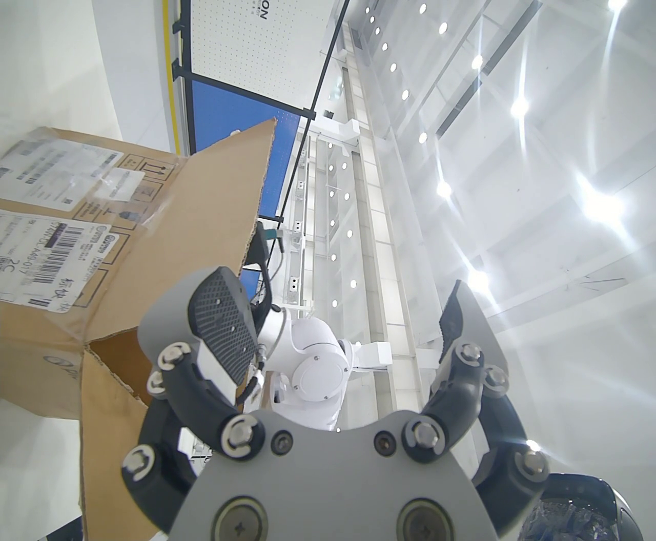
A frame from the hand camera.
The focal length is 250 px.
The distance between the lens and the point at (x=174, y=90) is 6.2 ft.
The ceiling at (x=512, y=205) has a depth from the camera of 12.3 ft.
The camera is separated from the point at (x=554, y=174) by 10.5 ft.
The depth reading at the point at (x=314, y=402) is 1.0 ft.
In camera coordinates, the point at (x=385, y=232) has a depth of 20.5 ft.
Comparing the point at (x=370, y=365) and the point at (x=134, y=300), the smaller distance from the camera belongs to the point at (x=134, y=300).
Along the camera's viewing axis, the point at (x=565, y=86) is 9.5 ft out.
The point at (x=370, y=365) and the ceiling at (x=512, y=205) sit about 14.3 ft from each other.
